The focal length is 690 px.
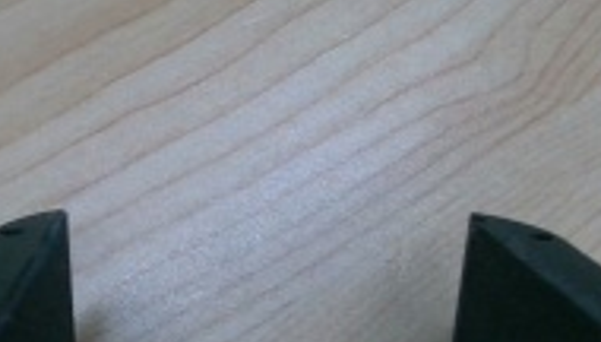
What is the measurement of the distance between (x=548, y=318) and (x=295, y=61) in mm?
76

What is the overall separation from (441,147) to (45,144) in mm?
72

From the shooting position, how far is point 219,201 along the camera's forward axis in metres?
0.119

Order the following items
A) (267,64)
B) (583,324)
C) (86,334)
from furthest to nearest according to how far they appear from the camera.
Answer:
(267,64)
(86,334)
(583,324)

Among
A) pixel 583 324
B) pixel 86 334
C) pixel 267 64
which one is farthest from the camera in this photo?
pixel 267 64

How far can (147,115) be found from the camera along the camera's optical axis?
127 millimetres

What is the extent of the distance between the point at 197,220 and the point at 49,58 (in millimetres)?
47

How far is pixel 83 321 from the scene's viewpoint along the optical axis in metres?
0.104

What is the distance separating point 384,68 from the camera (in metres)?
0.139

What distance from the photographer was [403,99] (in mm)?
135

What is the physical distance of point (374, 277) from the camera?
0.114m

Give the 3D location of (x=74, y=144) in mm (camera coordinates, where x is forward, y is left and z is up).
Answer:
(121, 41, 5)

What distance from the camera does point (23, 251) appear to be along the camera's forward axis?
7.7cm

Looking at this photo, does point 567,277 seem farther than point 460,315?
No

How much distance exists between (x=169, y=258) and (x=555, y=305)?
60mm

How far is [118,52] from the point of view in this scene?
0.134 m

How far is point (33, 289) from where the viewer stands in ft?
0.237

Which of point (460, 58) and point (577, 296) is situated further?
point (460, 58)

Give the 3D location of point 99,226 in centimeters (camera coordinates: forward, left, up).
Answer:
(11.3, 3.4, -0.9)

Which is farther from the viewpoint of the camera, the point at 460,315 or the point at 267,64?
the point at 267,64

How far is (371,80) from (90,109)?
2.12 inches

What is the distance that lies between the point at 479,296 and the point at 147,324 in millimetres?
49

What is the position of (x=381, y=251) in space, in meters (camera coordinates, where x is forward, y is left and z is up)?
(0.117, -0.013, -0.014)
